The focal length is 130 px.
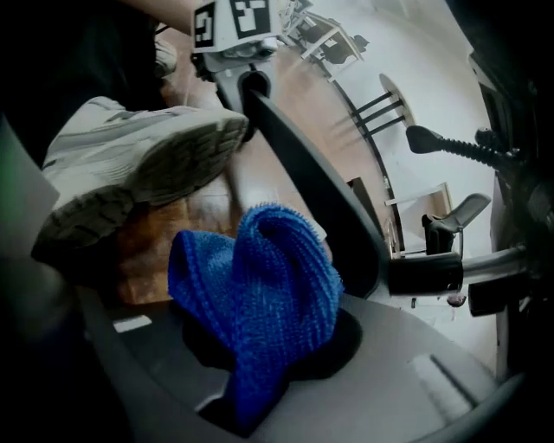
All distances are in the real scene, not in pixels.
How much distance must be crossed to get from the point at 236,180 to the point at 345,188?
0.569ft

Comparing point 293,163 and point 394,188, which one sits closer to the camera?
point 293,163

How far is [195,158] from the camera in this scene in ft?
0.362

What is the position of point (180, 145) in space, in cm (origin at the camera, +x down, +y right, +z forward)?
(-5.5, -7.2, 8.2)

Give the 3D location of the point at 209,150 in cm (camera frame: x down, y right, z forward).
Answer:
(-6.7, -6.5, 11.8)

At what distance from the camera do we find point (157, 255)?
0.130m

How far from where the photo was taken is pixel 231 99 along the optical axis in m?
0.140

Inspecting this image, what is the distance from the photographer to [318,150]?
0.476ft

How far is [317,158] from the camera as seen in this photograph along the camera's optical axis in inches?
5.32

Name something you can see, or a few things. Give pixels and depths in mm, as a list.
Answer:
- held leg (312, 199): 152 mm
- bunched blue cloth (260, 285): 61 mm

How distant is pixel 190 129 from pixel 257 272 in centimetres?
10.9

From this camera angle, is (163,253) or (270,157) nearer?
(163,253)

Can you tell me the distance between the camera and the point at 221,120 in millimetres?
95

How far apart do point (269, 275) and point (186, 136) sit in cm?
11.1

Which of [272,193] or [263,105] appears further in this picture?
[272,193]

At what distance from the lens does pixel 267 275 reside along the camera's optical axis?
0.063 metres

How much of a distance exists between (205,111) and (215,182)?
119 mm

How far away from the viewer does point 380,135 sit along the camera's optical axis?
163.4 centimetres
